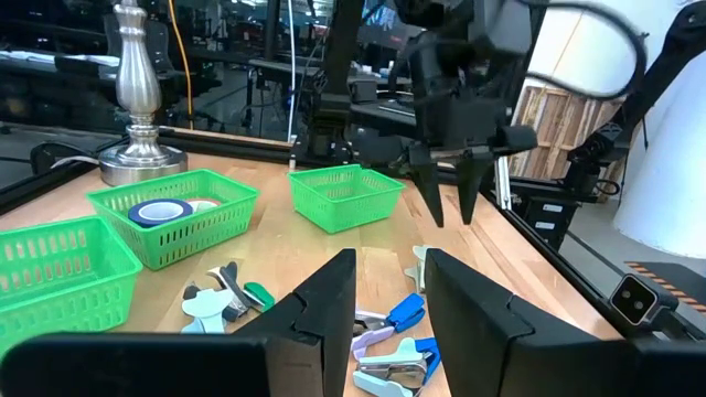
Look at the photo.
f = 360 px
Query: Measure the gap from the fingertips to the blue tape roll near (152, 213). (in millimetres)
Result: I estimate 373 mm.
Query: In the gripper frame, how far must I translate up or down so I'm aligned with the claw-shaped stapler remover near (376, 325) in millimetres?
Result: 165 mm down.
Query: How far does the green tray near (162, 244) sit to either side of the jaws in millimetres?
Result: Approximately 211 mm left.
Query: what's the forward distance to the green tray near (162, 244) from the fingertips along the gripper's pointing direction
(in millimetres)
Result: The green tray near (162, 244) is 233 mm ahead.
